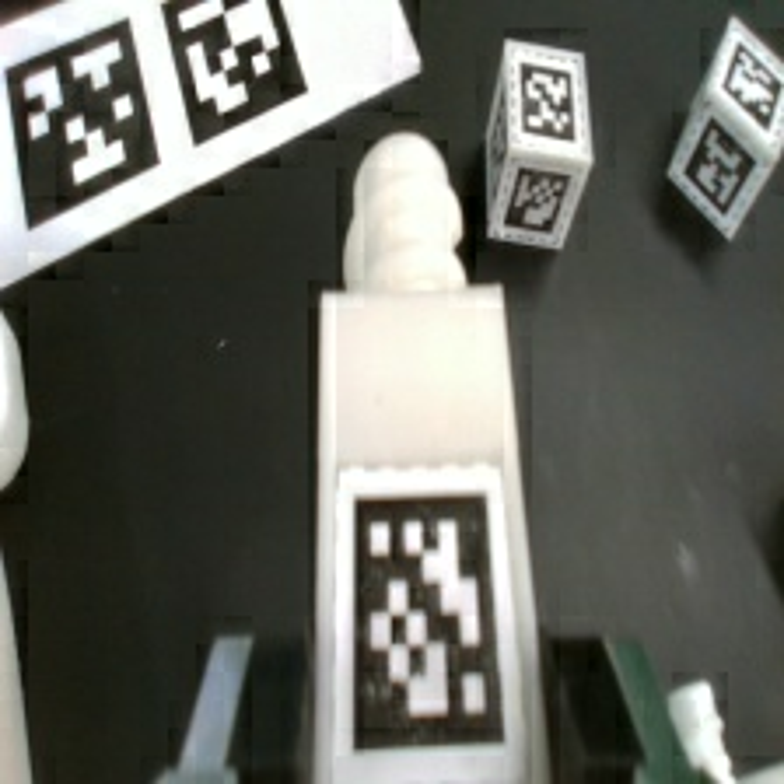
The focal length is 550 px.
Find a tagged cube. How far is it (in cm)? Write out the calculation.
Pixel: (540, 152)
Edge pixels: (488, 145), (589, 145)
Span in pixels = 589 - 488 = 101 px
Real span: about 3.9 cm
Distance = focal length * real span / span in pixels = 550 * 3.9 / 101 = 21.2 cm
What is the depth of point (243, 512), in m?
0.183
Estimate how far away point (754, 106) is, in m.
0.218
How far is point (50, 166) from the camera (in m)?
0.211
